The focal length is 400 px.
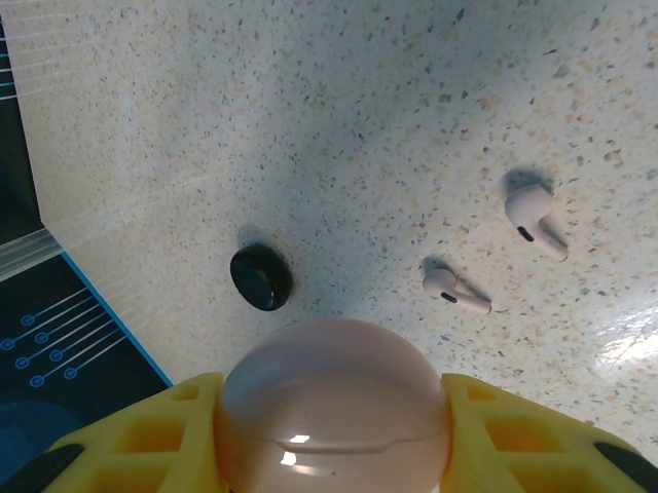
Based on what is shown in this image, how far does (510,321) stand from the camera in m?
0.186

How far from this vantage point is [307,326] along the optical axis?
3.10 inches

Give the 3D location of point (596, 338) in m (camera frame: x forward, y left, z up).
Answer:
(0.163, -0.109, -0.036)

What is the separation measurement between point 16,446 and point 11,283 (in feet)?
0.824

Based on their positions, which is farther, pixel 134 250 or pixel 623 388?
pixel 134 250

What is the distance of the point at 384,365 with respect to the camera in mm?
72

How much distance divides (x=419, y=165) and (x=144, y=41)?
0.200 metres

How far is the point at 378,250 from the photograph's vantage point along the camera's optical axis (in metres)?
0.215

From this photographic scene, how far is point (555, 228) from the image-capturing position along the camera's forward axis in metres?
0.152

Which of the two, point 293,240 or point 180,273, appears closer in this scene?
point 293,240

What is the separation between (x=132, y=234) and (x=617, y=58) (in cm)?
42.9

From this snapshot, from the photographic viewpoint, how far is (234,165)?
0.258 m

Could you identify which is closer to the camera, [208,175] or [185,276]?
[208,175]

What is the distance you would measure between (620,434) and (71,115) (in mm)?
473

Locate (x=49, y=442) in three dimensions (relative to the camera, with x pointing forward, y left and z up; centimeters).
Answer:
(58.3, 41.1, -28.1)

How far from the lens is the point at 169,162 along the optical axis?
306 mm

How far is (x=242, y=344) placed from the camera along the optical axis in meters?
0.386

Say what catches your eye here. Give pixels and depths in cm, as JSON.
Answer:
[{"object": "small round black case", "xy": [260, 278], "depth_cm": 26.9}, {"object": "round pale pink charging case", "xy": [334, 384], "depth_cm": 6.9}]
